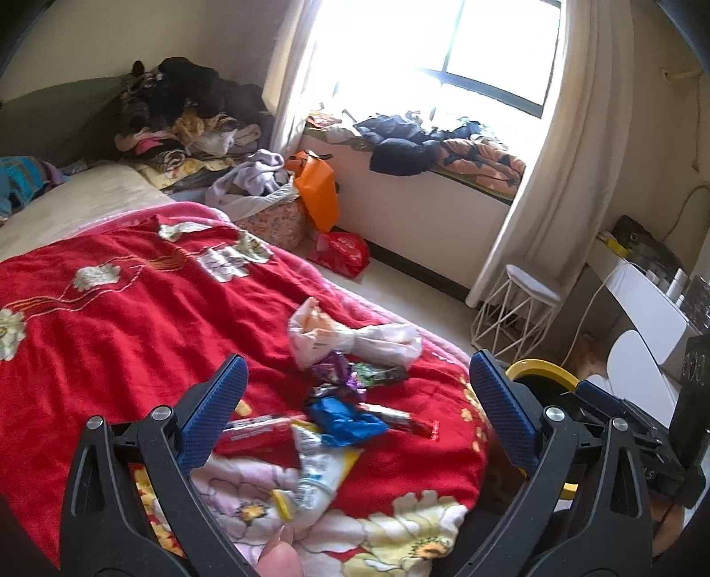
Operator: What's the straight distance from the spot at pixel (189, 380) over to the spot at pixel (473, 142) (cm)?
Robot: ~154.5 cm
Operator: Compute the depth of the spot at pixel (473, 142) in camera coordinates. (in cm)
Robot: ~123.3 cm
Operator: Which is the more faraway one, the spot at pixel (464, 433) or the spot at pixel (151, 387)?
Robot: the spot at pixel (464, 433)
Operator: How much distance separates the camera from the spot at pixel (434, 259) (cm)?
Robot: ~157.0 cm
Operator: Which one is closer to the lens, the spot at pixel (498, 204) or the spot at pixel (447, 474), in this image?
Robot: the spot at pixel (447, 474)
Operator: What's the z-distance of the spot at pixel (189, 380) from the camera (cm)?
Robot: ~23.6 cm
Operator: What distance is there between the spot at pixel (434, 259) and the spot at pixel (498, 204) (cm)?
Robot: ~50.3 cm
